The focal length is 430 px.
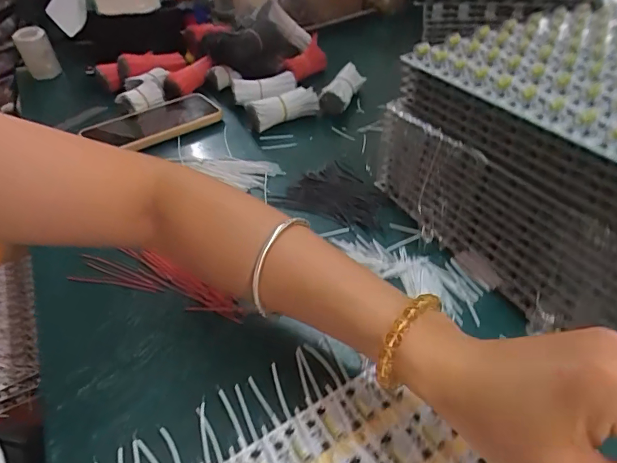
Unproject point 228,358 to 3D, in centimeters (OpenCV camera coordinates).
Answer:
(-5.6, 8.9, 29.9)

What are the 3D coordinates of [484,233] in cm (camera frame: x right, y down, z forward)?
(14.0, 0.2, 34.0)

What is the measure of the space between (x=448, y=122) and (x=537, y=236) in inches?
4.63

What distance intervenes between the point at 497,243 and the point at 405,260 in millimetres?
71

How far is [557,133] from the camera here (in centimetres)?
27.0

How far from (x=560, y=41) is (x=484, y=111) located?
135mm

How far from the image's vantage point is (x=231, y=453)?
24.6 centimetres

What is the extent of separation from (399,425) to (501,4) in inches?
22.53

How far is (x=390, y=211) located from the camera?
0.393 metres

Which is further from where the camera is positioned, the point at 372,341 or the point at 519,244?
the point at 519,244

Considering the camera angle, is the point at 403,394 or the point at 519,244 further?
the point at 519,244

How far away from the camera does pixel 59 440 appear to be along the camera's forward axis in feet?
0.848

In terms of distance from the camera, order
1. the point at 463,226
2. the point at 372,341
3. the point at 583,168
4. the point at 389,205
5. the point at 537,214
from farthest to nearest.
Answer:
1. the point at 389,205
2. the point at 463,226
3. the point at 537,214
4. the point at 583,168
5. the point at 372,341

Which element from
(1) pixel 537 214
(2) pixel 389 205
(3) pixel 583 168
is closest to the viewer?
(3) pixel 583 168

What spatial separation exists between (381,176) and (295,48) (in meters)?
0.353

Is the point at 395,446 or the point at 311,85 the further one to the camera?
the point at 311,85

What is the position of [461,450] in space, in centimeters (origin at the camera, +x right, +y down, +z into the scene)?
(8.5, 12.3, 23.9)

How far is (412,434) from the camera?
9.81 inches

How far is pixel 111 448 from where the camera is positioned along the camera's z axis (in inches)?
9.95

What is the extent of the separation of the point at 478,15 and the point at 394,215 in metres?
0.362

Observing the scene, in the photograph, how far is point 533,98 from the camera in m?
0.295

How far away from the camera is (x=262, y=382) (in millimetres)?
280

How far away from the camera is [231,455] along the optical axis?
246 millimetres
